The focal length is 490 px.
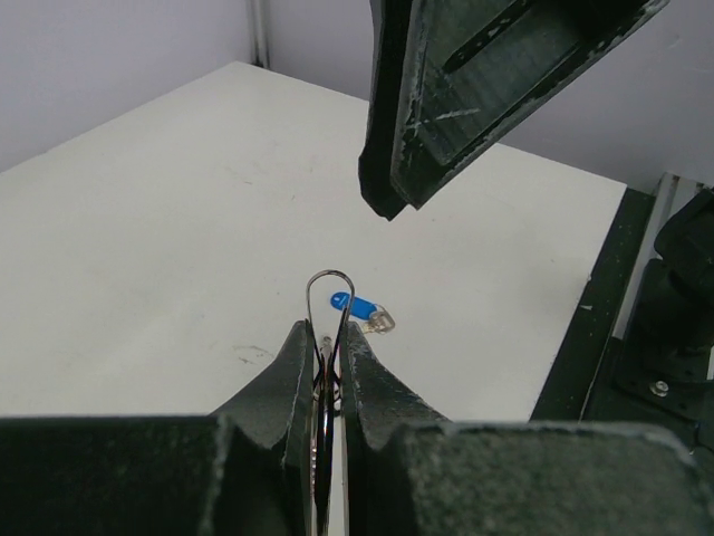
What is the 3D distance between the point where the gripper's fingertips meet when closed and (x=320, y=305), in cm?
33.5

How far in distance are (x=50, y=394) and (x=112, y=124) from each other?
0.47 m

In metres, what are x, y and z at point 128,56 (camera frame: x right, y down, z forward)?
(-0.341, -0.315, 0.706)

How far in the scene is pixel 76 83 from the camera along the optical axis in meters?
0.66

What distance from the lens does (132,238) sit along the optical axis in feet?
1.77

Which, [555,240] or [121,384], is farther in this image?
[555,240]

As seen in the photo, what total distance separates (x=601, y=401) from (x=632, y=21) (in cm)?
37.4

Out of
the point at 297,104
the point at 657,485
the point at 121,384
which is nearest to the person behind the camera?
the point at 657,485

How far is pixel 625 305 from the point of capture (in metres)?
0.51

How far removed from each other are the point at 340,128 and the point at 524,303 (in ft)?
1.27

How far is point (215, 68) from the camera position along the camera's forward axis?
2.823ft

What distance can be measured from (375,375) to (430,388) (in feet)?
1.11

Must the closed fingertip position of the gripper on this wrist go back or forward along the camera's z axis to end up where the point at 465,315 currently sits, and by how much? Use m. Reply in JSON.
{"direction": "forward", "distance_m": 0.335}

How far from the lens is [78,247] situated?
1.728 ft

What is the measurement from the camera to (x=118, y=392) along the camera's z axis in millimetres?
403

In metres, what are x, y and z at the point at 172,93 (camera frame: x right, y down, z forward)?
(-0.309, -0.291, 0.794)

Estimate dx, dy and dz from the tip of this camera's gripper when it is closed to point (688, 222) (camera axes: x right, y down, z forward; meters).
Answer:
(0.273, -0.056, 0.245)

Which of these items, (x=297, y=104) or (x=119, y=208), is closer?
(x=119, y=208)

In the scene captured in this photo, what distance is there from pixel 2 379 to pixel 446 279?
1.403 ft

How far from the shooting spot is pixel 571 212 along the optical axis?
0.61 metres

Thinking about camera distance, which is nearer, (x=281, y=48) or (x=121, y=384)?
(x=121, y=384)

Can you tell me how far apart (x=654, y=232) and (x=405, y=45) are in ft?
1.91

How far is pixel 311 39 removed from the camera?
84.4 centimetres

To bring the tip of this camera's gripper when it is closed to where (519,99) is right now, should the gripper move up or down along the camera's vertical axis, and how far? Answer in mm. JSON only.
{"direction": "up", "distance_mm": 66}

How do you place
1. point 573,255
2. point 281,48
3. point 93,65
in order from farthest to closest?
point 281,48 → point 93,65 → point 573,255

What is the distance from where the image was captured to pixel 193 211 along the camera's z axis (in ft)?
1.90

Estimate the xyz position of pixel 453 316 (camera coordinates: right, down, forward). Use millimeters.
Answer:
(95, 48, 481)
